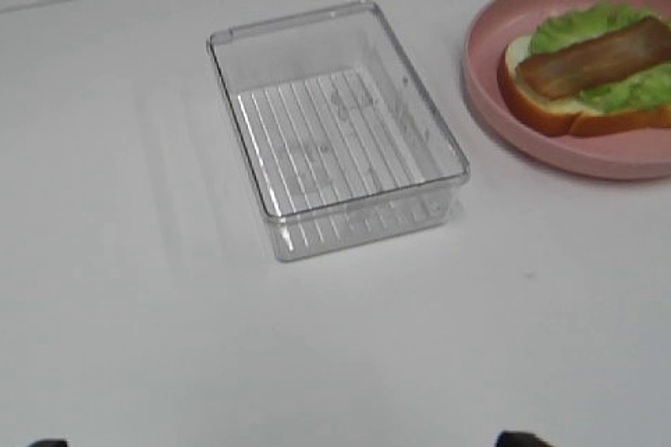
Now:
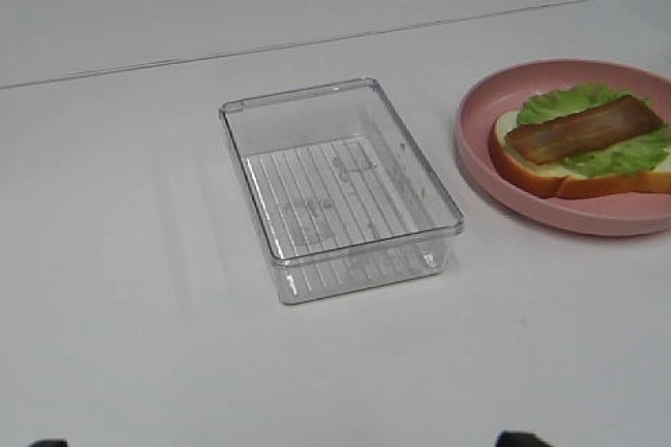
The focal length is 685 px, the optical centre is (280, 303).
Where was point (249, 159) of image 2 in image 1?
[241, 96]
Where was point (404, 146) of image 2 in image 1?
[407, 82]
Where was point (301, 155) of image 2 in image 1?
[296, 90]
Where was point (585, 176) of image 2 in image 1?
[600, 111]
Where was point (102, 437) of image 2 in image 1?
[95, 409]
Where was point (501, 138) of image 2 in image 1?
[512, 69]
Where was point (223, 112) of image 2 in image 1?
[211, 44]
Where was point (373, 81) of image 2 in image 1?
[374, 5]
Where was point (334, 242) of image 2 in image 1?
[333, 192]
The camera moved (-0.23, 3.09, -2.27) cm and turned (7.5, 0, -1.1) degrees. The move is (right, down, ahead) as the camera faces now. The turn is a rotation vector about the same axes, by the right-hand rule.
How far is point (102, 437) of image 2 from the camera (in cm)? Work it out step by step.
In image 1: (95, 409)
Lens distortion: small
Without the rotation = (95, 409) rotated by (-7.5, 0, 1.1) degrees = (87, 500)
Shift in y = 500 − 437 = 63 px
Pixels from centre = 500 − 303 = 197 px
Depth = (focal length × move down − pixels from centre × move ahead) / shift = (685 × 3.09 − 197 × (-2.27)) / 63 = (2116.65 − (-447.19)) / 63 = 2563.84 / 63 = 40.7 cm
